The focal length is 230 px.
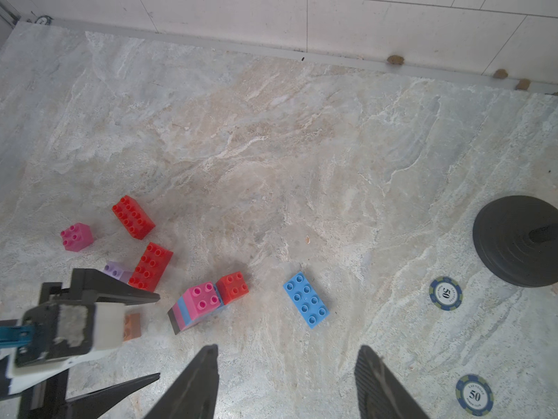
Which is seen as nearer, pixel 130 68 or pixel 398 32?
pixel 398 32

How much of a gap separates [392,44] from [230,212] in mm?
386

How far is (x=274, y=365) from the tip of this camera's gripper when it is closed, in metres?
0.255

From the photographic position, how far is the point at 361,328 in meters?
0.305

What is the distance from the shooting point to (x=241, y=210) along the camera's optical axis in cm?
37.7

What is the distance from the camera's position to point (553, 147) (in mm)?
343

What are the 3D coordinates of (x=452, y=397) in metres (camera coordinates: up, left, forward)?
(-0.213, -0.212, 0.270)

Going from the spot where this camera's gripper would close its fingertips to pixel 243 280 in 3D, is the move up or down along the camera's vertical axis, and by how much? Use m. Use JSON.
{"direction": "down", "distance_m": 0.039}

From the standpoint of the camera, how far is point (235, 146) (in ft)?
1.358

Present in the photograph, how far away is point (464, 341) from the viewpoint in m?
0.285

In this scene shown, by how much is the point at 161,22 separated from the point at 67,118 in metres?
0.267

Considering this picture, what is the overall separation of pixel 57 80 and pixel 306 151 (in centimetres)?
55.6

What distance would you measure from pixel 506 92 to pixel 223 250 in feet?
1.664

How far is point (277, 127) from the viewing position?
0.414 metres

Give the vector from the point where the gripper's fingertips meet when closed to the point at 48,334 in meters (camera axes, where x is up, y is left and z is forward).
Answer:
(-0.027, 0.167, 0.074)

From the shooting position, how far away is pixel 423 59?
0.419 metres

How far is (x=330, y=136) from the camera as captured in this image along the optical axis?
396 mm

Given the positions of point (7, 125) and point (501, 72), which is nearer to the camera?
point (501, 72)

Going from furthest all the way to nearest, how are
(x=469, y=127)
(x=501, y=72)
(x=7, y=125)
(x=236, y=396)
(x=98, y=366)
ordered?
(x=7, y=125), (x=501, y=72), (x=469, y=127), (x=98, y=366), (x=236, y=396)

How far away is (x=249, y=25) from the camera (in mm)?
467

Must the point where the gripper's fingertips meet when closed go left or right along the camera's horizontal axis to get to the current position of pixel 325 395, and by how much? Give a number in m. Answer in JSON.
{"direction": "right", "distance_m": 0.057}

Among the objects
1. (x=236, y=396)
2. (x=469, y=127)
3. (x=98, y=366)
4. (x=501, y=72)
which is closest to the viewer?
(x=236, y=396)

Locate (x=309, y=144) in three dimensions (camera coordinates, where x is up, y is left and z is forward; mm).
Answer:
(99, -51, 396)

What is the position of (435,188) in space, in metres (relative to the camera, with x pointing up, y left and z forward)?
(0.028, -0.234, 0.347)

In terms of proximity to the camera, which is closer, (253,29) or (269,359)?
(269,359)

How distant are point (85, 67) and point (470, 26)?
2.348 ft

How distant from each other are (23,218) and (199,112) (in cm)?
35.6
